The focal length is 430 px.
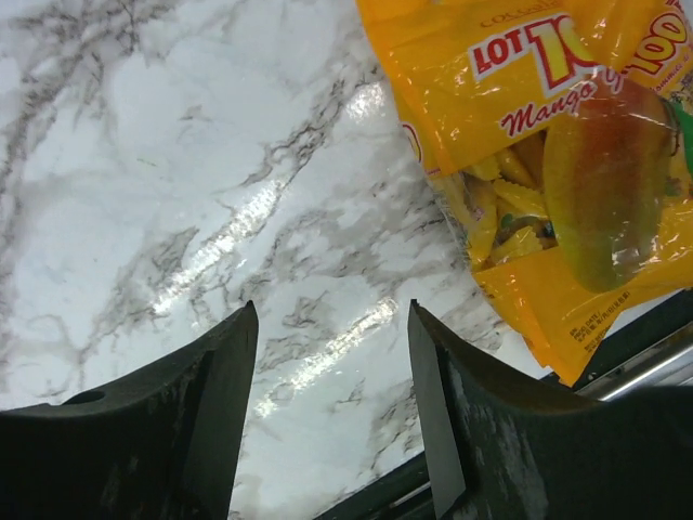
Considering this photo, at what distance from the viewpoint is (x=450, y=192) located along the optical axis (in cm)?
18.6

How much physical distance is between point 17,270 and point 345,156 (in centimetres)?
23.4

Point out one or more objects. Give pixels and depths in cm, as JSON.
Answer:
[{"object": "yellow mango snack bag", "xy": [563, 163], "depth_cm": 15.9}]

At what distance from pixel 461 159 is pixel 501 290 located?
6.5cm

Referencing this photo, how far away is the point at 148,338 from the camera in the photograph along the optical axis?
28.5cm

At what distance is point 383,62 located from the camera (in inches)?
6.68

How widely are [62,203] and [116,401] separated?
24.8 centimetres

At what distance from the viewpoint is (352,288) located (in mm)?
260

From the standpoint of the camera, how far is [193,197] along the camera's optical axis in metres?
0.257

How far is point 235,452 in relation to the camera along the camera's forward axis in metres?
0.120

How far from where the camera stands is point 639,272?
0.163 m

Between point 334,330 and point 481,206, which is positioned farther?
point 334,330

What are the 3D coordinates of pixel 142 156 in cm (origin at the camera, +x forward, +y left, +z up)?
(25.4, 12.4, 6.3)

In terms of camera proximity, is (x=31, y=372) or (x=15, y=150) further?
(x=31, y=372)

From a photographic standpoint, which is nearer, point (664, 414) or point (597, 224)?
point (664, 414)

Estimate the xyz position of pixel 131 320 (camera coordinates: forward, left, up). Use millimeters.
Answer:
(283, 146, -39)

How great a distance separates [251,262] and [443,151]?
0.141 meters

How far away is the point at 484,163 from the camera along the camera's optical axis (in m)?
0.174
